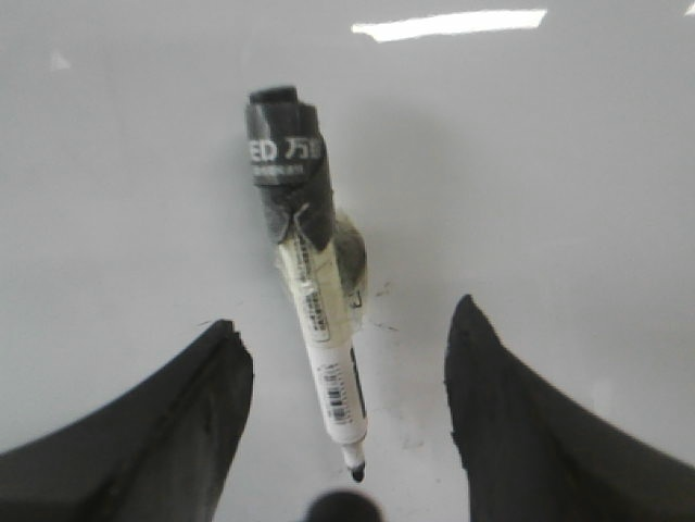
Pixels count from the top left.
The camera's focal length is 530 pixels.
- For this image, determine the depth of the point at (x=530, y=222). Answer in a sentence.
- I'd say 16.2 centimeters.
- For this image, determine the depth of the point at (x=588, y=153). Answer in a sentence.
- I'd say 15.7 centimeters.
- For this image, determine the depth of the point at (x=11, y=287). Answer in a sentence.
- I'd say 16.3 centimeters.
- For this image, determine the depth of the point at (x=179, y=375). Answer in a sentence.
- I'd say 9.1 centimeters.
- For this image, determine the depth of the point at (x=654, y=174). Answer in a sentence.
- I'd say 15.9 centimeters.
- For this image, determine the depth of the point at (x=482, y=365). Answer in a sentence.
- I'd say 10.0 centimeters.
